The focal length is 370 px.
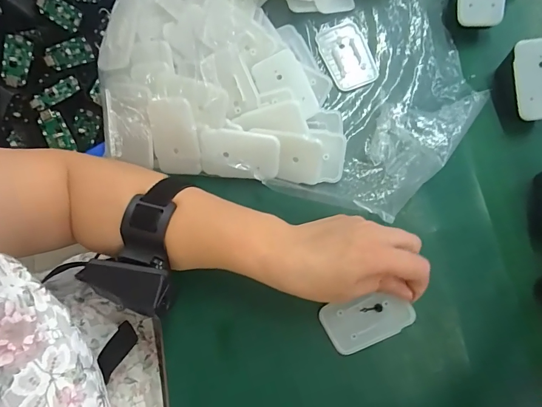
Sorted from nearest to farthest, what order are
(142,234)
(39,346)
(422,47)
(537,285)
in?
(39,346)
(142,234)
(537,285)
(422,47)

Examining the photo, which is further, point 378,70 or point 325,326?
point 378,70

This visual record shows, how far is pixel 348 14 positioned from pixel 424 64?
8.9cm

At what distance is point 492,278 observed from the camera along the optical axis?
12.18 inches

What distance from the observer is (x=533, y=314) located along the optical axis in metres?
0.302

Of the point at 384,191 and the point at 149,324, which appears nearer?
the point at 384,191

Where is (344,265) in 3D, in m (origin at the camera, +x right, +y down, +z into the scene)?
(0.051, 0.043, 0.254)

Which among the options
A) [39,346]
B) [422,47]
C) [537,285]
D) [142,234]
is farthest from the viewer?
[422,47]

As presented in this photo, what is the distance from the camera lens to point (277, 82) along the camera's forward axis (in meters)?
0.333

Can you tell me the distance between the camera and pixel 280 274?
262 mm

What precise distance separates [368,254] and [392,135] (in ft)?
0.429

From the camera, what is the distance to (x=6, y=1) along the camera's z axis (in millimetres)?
485

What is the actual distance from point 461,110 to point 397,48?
8.8cm

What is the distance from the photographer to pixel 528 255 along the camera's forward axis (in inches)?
12.50

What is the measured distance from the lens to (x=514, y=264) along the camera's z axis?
0.309 meters

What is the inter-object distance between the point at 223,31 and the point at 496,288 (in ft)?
1.075

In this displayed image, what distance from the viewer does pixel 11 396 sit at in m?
0.196

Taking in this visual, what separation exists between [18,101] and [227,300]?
393 millimetres

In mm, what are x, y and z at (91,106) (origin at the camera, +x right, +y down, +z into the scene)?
(-232, -126, 476)

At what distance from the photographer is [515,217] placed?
0.326 meters

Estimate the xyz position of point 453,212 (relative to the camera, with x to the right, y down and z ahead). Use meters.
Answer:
(0.156, 0.008, 0.314)

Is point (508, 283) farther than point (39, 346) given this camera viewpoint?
Yes

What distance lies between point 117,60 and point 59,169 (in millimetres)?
121
